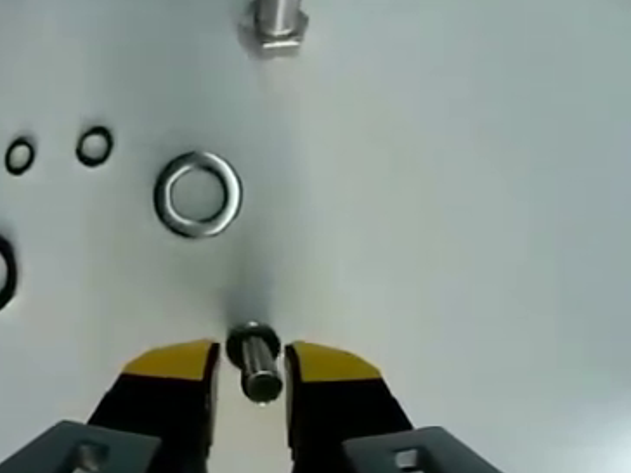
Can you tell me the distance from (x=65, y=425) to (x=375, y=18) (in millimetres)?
210

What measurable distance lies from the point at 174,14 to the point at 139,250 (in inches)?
4.66

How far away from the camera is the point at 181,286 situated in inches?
5.26

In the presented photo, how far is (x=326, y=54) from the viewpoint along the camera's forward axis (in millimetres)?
160

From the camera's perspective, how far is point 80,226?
128mm

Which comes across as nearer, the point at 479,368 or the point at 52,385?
the point at 52,385

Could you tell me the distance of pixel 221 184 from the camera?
14.1cm

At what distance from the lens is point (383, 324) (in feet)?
0.48

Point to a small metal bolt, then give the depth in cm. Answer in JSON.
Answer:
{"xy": [257, 362], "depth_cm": 11.7}

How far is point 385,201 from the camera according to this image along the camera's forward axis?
155mm

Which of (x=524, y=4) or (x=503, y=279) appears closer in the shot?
(x=503, y=279)

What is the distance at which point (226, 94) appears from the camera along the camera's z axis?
14.8 cm

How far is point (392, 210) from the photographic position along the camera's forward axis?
0.15 m

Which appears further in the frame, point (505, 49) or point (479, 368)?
point (505, 49)

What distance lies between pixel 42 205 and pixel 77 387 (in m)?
0.08

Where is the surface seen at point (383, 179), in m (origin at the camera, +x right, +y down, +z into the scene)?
(0.030, -0.024, 0.156)

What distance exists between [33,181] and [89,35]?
81 mm

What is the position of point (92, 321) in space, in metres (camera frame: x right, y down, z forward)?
(-0.086, 0.037, 0.124)
